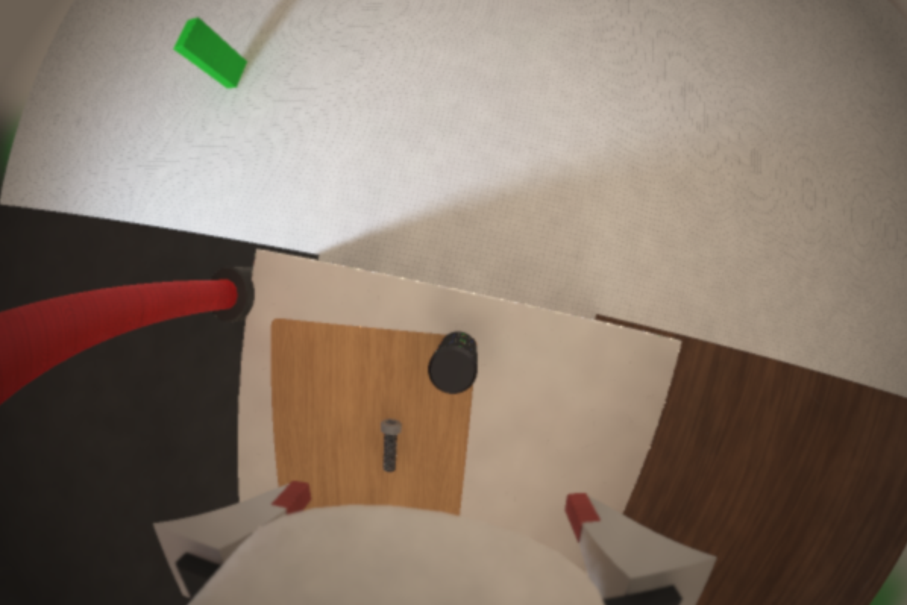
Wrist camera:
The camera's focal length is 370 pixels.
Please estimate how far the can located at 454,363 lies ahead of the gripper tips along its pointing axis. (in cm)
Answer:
27.4 centimetres.
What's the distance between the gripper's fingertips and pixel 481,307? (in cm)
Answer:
My estimate: 41.1 centimetres.
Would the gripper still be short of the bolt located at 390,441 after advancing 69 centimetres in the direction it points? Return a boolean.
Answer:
false
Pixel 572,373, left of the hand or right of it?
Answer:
Hmm, right.
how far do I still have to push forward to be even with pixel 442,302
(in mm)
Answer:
Still 409 millimetres.
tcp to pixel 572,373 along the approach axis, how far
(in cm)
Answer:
Something like 40.6 centimetres.
